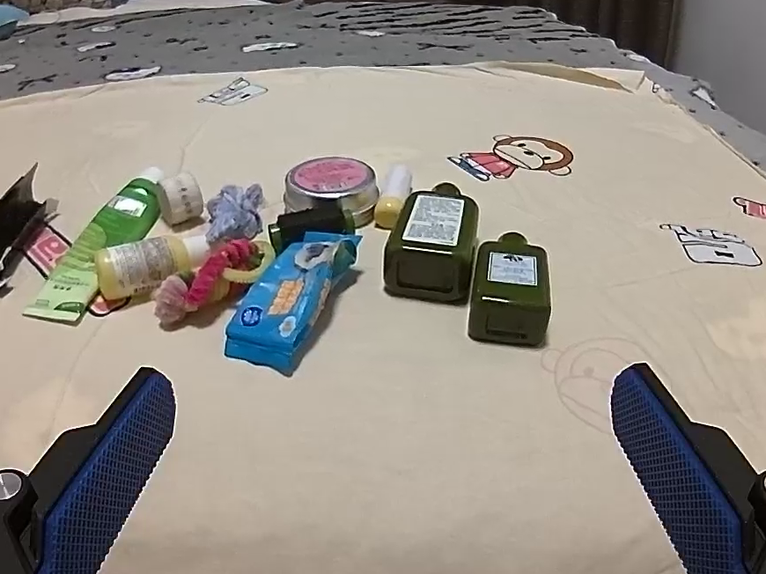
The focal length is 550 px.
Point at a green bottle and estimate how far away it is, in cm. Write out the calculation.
Pixel: (430, 246)
Opposite edges: (390, 235), (474, 246)
Apparent span = sqrt((474 - 390)^2 + (246 - 235)^2) = 85 px
Actual span ≈ 4.7 cm
Depth = focal length * actual span / apparent span = 550 * 4.7 / 85 = 30.4 cm
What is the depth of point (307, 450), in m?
0.216
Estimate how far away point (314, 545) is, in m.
0.186
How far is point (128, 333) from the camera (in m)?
0.271
